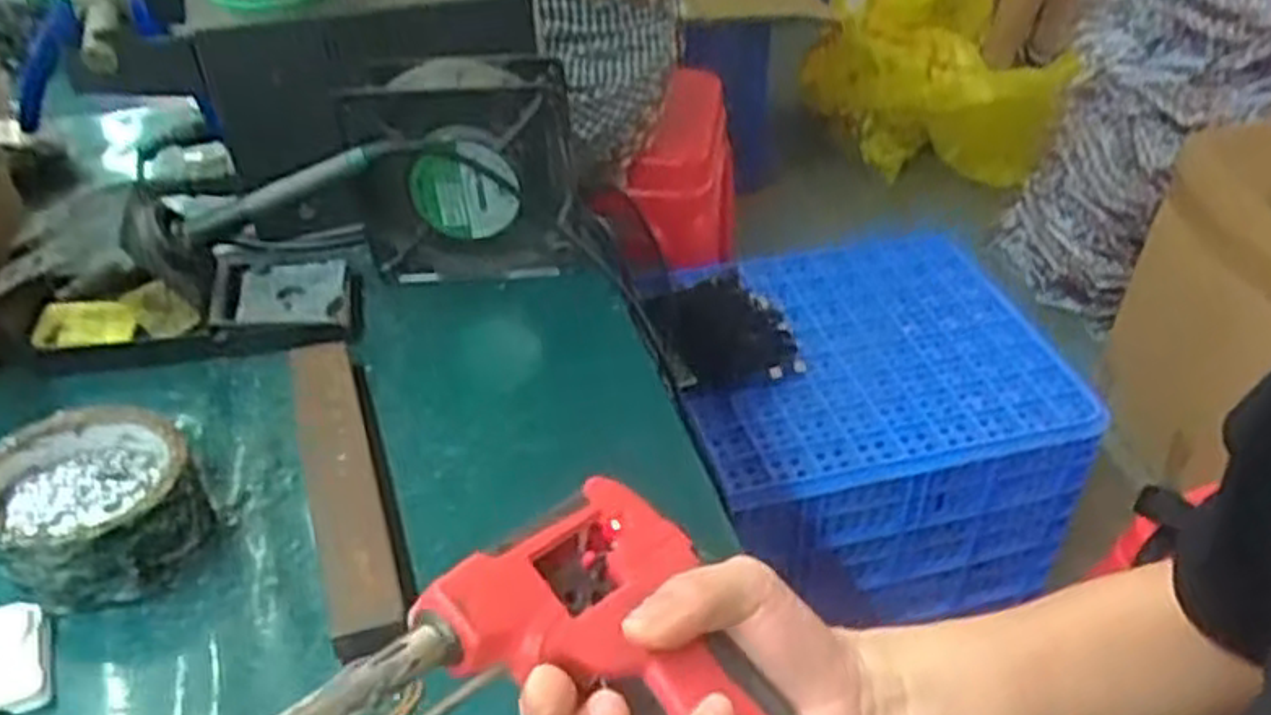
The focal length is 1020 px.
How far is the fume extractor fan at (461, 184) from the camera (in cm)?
57.0
